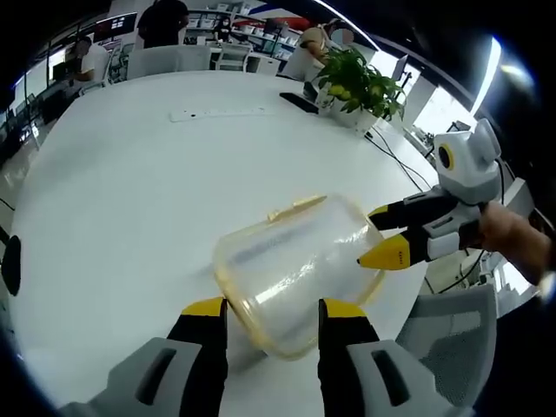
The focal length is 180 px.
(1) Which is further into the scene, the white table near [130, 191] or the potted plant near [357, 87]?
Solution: potted plant
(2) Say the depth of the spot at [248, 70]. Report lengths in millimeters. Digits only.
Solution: 2512
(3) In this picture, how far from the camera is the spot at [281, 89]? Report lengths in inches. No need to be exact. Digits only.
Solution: 28
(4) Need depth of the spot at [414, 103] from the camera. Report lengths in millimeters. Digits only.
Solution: 3195
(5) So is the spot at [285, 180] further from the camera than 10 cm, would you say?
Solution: yes
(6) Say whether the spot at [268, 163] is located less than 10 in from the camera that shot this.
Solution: no
